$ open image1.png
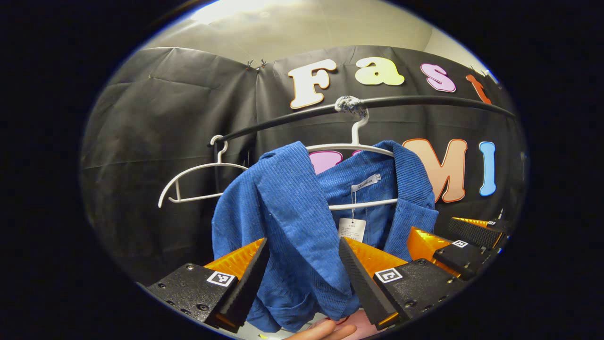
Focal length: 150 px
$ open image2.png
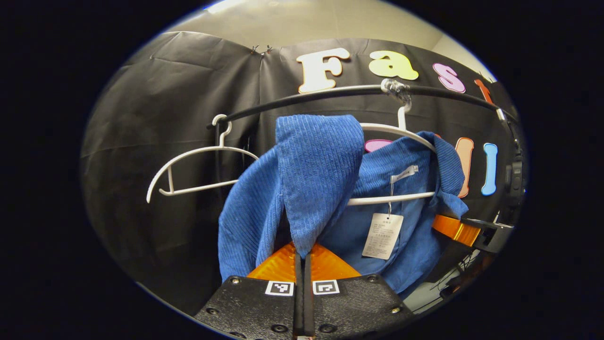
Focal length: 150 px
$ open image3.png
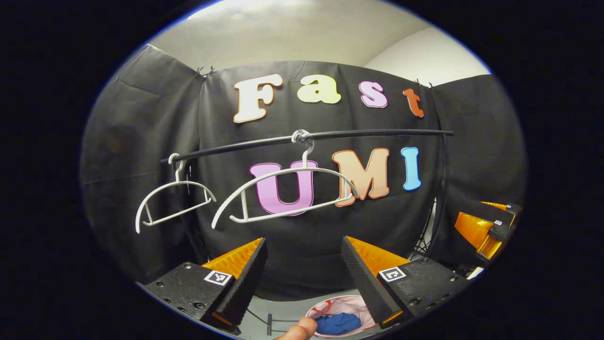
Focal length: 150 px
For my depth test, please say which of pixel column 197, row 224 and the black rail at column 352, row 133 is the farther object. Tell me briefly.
Pixel column 197, row 224 sits farther back.

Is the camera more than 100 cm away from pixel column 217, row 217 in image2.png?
No.

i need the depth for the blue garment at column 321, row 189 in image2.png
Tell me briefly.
10.1 cm from the camera.

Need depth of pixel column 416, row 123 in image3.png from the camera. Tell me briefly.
Looks like 73.4 cm.

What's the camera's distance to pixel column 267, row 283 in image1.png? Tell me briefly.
Depth: 15.1 cm.

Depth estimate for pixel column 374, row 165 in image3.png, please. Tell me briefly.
Somewhere near 66.3 cm.

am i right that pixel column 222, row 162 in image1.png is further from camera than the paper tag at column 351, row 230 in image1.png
Yes.

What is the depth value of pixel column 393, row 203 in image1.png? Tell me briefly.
18.8 cm or so.

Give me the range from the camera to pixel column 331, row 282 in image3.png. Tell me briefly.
Roughly 68.6 cm from the viewpoint.

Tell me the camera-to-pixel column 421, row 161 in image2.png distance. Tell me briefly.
16.1 cm, roughly.

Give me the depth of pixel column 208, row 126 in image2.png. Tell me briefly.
It's 31.3 cm away.

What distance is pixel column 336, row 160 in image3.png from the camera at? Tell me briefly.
I'd estimate 64.2 cm.

